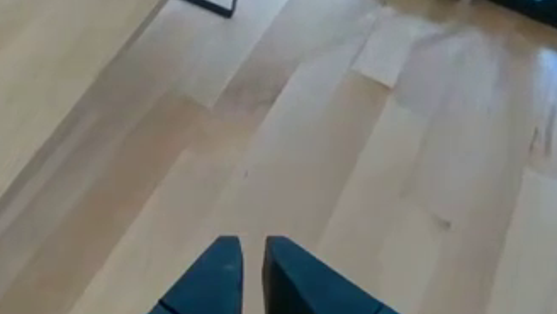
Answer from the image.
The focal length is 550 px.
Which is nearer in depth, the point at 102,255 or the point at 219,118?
The point at 102,255.
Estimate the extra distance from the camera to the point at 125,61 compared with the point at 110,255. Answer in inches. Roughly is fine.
Around 4 inches.
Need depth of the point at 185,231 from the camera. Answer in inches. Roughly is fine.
Around 17 inches.
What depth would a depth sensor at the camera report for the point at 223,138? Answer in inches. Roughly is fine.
Around 20 inches.
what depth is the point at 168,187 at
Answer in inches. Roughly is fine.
Around 18 inches.
